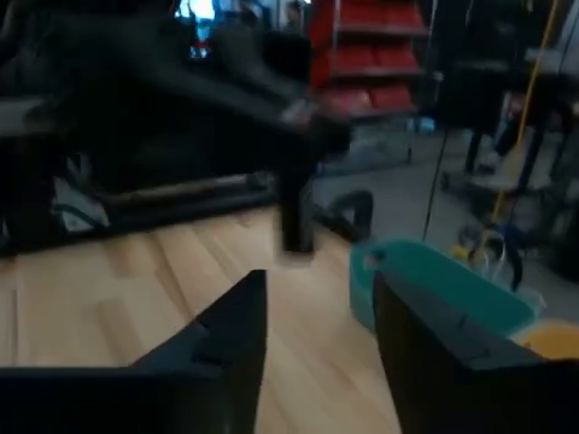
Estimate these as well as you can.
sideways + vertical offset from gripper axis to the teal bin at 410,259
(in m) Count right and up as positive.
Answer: 0.133, -0.134
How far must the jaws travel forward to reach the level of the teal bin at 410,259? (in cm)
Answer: 28.5
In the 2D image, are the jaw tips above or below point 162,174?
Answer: below
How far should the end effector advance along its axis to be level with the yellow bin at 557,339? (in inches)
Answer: 6.1
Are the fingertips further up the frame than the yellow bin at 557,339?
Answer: yes
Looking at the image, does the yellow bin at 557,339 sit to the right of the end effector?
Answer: yes
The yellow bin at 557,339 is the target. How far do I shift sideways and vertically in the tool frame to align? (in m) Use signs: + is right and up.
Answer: 0.207, -0.138
